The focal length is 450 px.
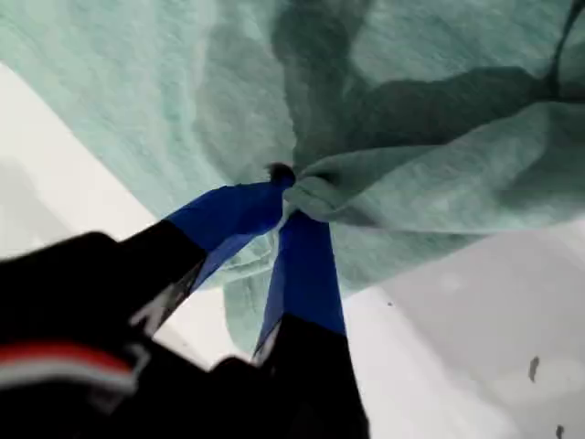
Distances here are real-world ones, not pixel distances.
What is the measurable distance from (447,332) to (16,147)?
22.6cm

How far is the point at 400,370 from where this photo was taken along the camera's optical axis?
205mm

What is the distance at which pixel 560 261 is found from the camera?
0.147m

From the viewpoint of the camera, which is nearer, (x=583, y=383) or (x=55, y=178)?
(x=583, y=383)

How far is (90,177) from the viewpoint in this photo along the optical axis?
0.732 feet

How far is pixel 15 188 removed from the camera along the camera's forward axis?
25.2 centimetres

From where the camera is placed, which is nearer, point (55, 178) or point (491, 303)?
point (491, 303)

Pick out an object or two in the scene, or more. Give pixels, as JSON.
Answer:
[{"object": "tshirt", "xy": [411, 64]}]

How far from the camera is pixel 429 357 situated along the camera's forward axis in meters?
0.193

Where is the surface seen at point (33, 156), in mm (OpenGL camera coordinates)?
(-131, 32, -231)

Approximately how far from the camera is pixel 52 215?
25.3 cm

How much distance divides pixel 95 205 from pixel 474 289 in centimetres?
18.5

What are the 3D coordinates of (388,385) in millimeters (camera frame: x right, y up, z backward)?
(47, -79, -214)

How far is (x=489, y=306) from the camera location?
0.548 ft

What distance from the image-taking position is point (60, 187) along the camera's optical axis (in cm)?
23.6

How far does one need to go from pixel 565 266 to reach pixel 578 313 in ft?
0.061

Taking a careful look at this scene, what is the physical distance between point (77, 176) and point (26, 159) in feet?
0.104
